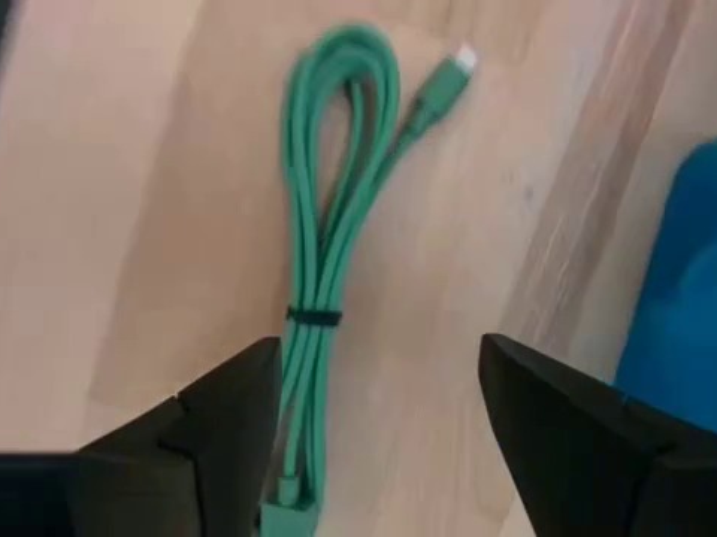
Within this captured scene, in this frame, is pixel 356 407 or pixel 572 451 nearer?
pixel 572 451

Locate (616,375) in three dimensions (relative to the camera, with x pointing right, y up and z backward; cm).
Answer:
(8.3, -3.5, -16.0)

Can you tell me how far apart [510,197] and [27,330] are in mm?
148

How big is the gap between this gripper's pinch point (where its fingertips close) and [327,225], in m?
0.041

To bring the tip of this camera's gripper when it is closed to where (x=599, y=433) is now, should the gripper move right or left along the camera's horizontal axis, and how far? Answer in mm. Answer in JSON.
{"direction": "right", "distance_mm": 28}

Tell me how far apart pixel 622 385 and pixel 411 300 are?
0.235 feet

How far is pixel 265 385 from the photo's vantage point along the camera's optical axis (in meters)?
0.086

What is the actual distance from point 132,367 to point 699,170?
0.581 feet

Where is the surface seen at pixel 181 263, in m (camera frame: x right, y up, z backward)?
(-0.051, 0.002, -0.137)

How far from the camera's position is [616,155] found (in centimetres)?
15.4

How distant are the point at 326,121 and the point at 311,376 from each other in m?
0.072

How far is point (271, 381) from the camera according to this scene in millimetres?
90

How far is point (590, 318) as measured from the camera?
159 millimetres

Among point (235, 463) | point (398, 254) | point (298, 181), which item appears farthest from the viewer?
point (398, 254)

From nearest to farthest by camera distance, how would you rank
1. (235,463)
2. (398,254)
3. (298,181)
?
(235,463), (298,181), (398,254)

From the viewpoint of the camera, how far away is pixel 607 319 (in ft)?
0.524

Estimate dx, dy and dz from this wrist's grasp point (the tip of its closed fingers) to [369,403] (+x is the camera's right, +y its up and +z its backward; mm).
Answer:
(-1, -23, -42)

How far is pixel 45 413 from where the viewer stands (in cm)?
13.6

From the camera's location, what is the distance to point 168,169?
134 mm

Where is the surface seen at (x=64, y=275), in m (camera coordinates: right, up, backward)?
(-0.084, -0.002, -0.133)

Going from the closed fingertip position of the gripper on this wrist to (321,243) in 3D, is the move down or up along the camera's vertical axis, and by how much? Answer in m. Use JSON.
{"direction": "up", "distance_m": 0.026}

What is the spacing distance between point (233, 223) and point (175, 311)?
31 millimetres

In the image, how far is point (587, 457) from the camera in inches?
2.74

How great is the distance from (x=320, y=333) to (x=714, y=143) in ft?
0.432

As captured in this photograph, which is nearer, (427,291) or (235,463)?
(235,463)

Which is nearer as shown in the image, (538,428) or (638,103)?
(538,428)

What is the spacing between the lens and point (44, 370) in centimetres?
13.5
